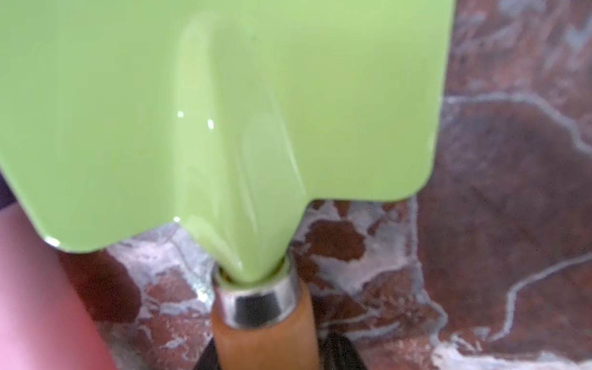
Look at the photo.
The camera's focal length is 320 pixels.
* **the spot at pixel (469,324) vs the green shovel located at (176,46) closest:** The green shovel located at (176,46).
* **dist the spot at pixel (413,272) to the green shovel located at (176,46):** 2.8 inches.
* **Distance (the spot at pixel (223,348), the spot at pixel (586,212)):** 3.2 inches.
